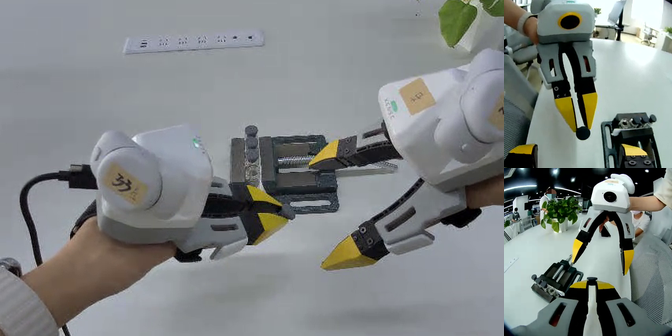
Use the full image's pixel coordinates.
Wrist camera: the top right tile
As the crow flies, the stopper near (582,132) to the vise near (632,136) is five inches.
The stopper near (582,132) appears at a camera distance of five inches.
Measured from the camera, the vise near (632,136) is seven inches away.
